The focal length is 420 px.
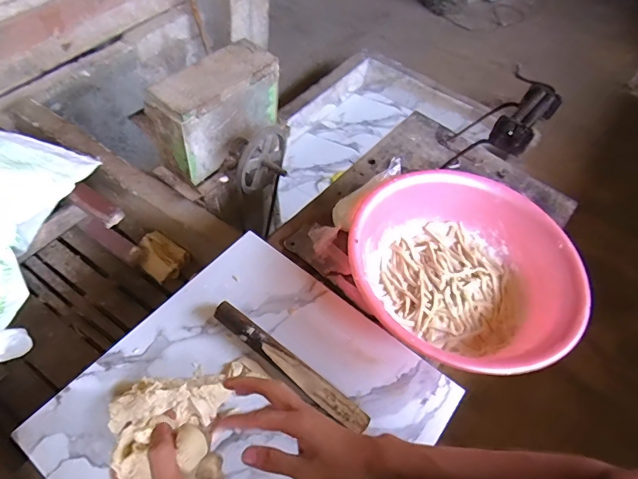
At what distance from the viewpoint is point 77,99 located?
153.5cm

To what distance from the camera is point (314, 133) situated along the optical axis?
7.514 ft

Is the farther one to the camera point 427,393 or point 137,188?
point 137,188

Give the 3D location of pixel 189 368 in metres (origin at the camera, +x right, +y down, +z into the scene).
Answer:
(-0.212, 0.210, 0.689)

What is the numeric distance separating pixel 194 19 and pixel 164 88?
1088 millimetres

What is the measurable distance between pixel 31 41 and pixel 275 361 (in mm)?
1408

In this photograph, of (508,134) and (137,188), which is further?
(137,188)

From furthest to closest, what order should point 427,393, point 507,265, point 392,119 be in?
point 392,119
point 507,265
point 427,393

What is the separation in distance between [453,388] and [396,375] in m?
0.096

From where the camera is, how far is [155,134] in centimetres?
108.7

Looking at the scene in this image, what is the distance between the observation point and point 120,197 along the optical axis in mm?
1279

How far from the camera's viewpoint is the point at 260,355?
0.697 meters

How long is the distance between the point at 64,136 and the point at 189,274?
22.38 inches

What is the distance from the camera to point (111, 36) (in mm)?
1654

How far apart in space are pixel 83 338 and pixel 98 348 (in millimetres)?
54

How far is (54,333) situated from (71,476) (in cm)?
61.3

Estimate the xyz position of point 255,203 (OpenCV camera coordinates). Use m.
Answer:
(-0.198, -0.112, 1.323)

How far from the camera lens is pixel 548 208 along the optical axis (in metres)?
1.012

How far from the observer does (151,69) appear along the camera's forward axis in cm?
176.1

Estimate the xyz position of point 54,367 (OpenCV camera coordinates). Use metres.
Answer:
(-0.655, 0.316, 1.046)

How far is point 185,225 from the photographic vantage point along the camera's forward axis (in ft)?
3.729

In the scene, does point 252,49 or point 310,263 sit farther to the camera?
point 252,49

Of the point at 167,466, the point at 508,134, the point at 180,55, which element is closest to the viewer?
the point at 167,466
